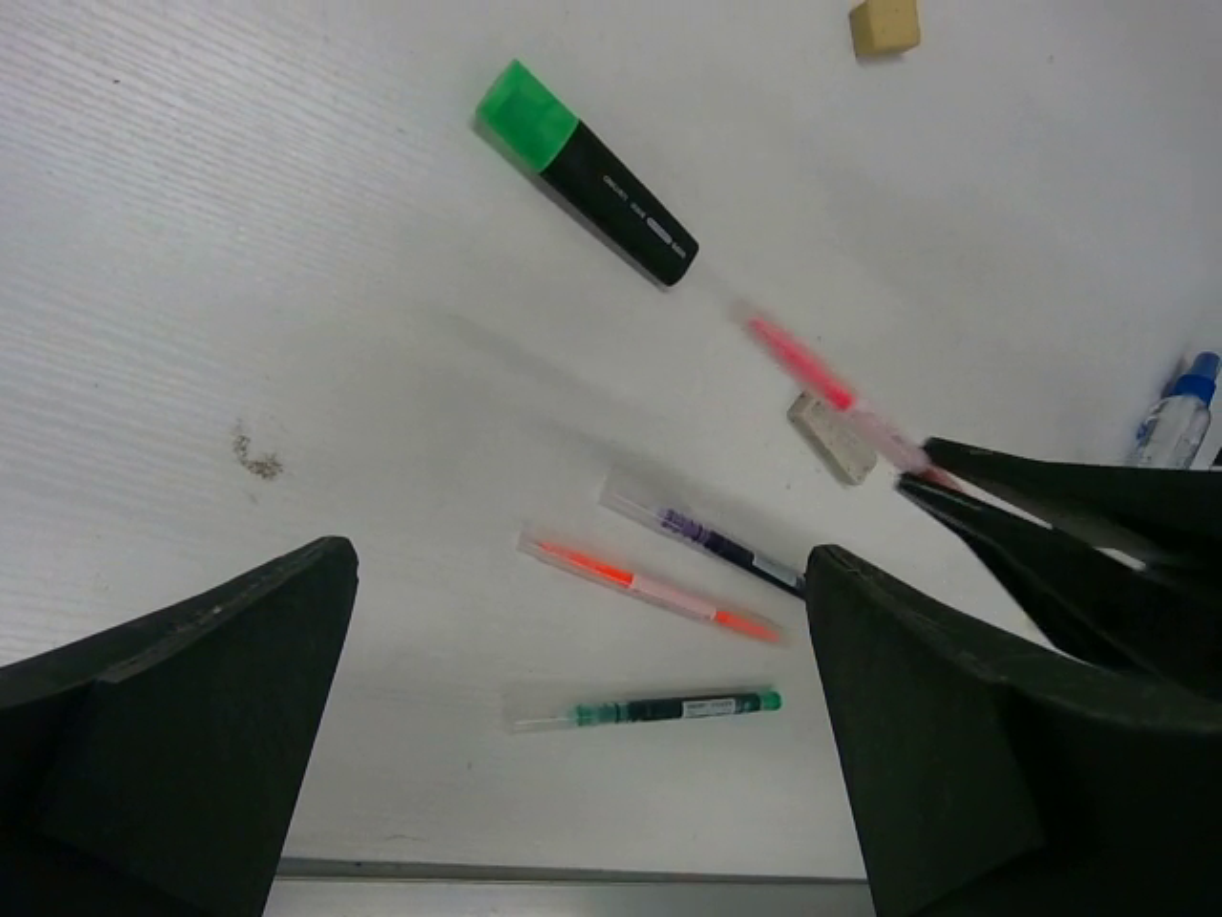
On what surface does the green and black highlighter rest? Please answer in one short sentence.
The green and black highlighter rests on a white surface.
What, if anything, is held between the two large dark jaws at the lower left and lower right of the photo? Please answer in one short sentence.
Nothing is held between the two large dark jaws.
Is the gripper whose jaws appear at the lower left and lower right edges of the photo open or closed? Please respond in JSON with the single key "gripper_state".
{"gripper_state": "open"}
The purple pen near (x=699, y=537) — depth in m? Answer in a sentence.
The depth is 0.335 metres.
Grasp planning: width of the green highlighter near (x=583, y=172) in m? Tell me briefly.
Something like 0.025 metres.
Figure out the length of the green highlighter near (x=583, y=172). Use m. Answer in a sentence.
That's around 0.102 metres.
